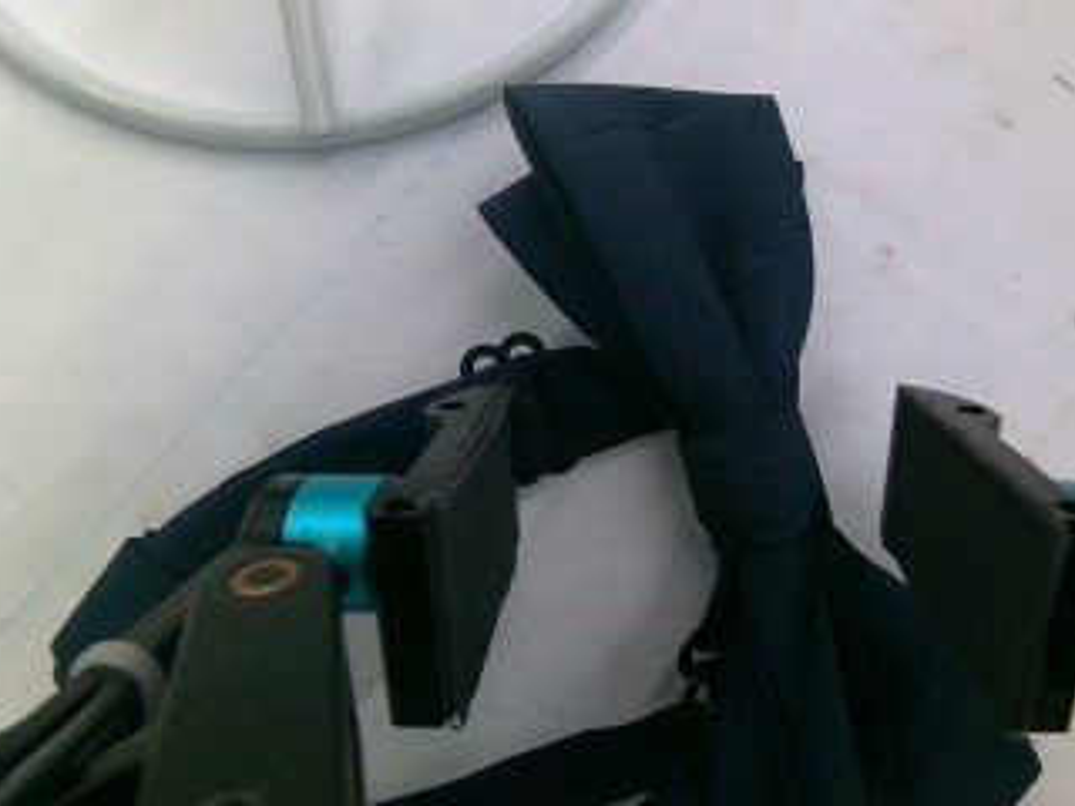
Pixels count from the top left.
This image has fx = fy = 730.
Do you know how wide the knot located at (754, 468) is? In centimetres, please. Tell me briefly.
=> About 1.6 centimeters across.
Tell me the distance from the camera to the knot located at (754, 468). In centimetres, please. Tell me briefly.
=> 8.8 centimeters.
